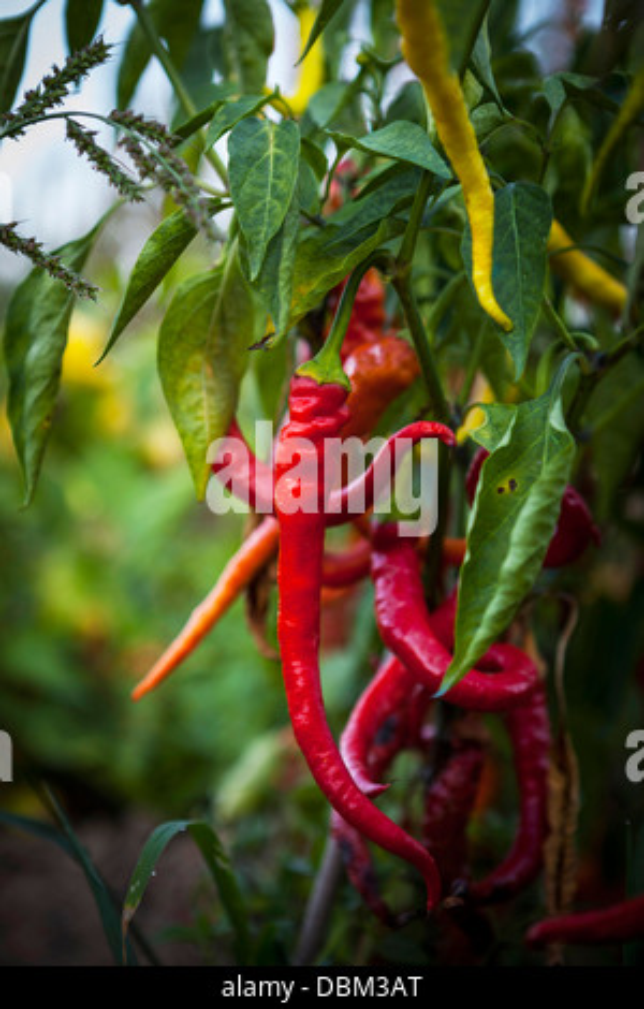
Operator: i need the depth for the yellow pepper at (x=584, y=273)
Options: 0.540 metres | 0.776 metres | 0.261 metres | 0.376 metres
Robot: 0.540 metres
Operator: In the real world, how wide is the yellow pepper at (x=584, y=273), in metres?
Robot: 0.013 metres
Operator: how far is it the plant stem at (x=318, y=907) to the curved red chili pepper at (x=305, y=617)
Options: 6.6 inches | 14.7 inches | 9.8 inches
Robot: 6.6 inches
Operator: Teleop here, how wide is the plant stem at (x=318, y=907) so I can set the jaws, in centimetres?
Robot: 0.9 centimetres
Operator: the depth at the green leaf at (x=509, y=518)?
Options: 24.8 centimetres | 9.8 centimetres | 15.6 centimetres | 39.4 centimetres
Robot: 39.4 centimetres
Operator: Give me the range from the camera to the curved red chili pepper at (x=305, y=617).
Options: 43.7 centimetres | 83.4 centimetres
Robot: 43.7 centimetres
